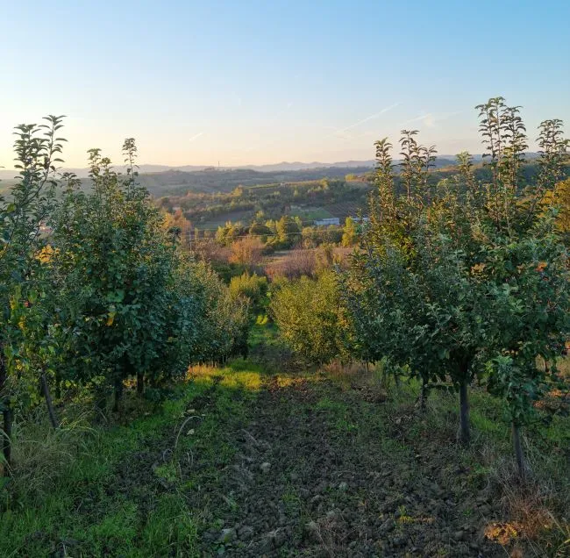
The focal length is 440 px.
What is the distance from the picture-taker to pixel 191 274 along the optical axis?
10.7m

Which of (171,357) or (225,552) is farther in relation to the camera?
(171,357)

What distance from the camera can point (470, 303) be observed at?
4551 mm

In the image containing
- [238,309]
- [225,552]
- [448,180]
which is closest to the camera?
[225,552]

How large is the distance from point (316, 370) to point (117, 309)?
772 cm

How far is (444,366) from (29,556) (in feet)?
15.2

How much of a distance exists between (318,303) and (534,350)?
7882 millimetres

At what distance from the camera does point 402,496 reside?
4.36 metres

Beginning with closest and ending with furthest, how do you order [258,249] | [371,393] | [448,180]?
1. [448,180]
2. [371,393]
3. [258,249]

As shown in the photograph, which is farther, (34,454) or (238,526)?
(34,454)

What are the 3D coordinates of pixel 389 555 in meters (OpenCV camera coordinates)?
(0.86, 2.27, 3.57)

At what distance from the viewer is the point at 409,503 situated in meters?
4.29

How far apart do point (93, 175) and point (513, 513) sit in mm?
6830

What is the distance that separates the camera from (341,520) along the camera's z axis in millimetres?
4047

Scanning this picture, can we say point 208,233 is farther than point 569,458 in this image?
Yes

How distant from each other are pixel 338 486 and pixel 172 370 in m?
3.26

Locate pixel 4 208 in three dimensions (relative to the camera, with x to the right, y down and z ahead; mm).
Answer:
(-2693, -679, 4195)

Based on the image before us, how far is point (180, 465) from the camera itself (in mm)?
5168

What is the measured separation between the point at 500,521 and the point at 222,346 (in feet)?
32.3

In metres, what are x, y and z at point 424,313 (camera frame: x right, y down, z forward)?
(1.78, 0.44, 5.55)

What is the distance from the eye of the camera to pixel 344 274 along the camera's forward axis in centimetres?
772

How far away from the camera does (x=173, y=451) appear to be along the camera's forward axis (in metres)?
5.55

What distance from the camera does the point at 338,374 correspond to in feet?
36.0
